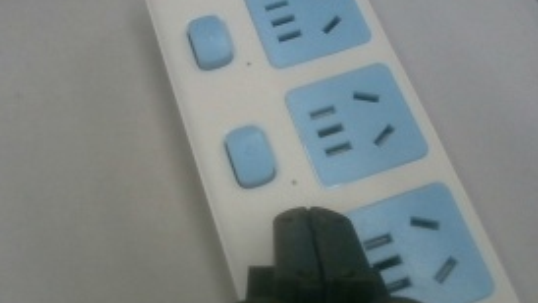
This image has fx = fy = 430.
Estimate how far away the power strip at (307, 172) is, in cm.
12.8
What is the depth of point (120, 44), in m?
0.171
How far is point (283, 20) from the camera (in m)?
0.137
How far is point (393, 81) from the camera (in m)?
0.130
